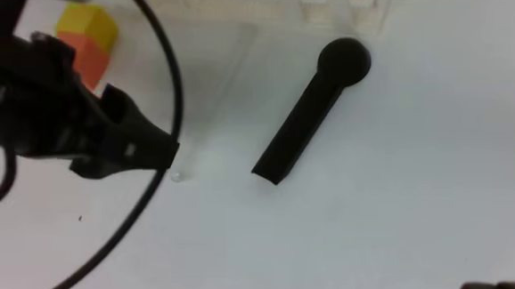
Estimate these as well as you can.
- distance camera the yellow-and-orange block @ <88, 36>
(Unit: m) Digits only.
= 0.462
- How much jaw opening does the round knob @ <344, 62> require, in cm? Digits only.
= 4.2
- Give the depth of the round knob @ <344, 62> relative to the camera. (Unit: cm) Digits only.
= 43.7
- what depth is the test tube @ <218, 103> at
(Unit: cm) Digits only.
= 46.4
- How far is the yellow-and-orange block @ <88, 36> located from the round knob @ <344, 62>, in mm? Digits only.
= 217
